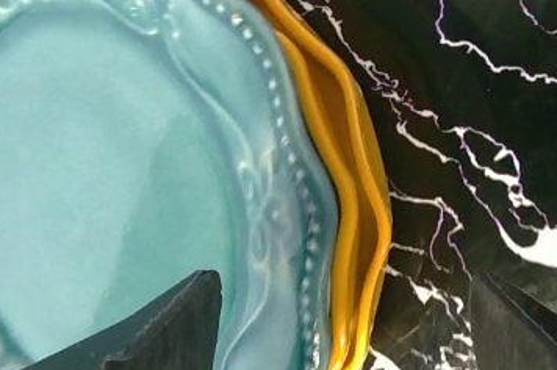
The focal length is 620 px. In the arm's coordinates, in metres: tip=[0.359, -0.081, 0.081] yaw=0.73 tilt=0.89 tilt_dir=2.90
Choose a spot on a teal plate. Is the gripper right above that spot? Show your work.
Teal plate: at (80, 170)
Where the gripper would land: (465, 233)
Error right in the picture ≈ -0.102 m
Error up in the picture ≈ 0.022 m
Picture right, in the arm's axes = (cos(yaw), sin(yaw)) = (cos(0.73), sin(0.73)) = (0.745, 0.667)
Picture up, in the arm's axes = (-sin(yaw), cos(yaw)) = (-0.667, 0.745)
Move = error right × picture right + error up × picture up = -0.102 × (0.745, 0.667) + 0.022 × (-0.667, 0.745) = (-0.091, -0.052) m
Target = tip + move = (0.359, -0.081) + (-0.091, -0.052) = (0.268, -0.133) m
Length of the move = √((-0.091)² + (-0.052)²) = 0.105 m
Lined up (within 0.02 m)? 0.105 ≥ 0.02, so no
